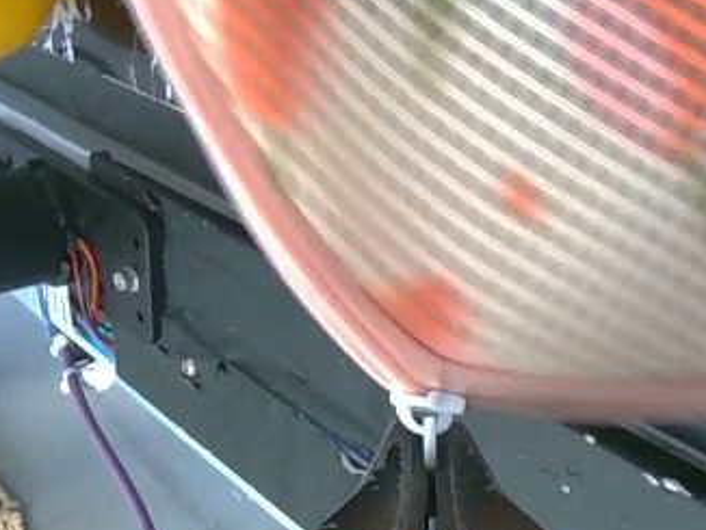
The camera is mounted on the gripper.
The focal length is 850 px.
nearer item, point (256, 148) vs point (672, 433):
Point (256, 148)
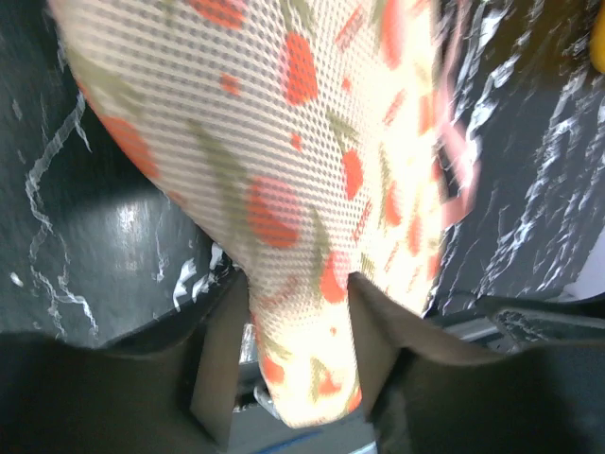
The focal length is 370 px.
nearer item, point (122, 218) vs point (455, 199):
Point (122, 218)
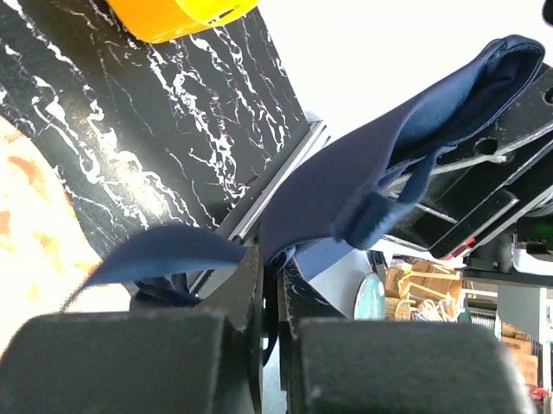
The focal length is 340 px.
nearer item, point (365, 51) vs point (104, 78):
Point (104, 78)
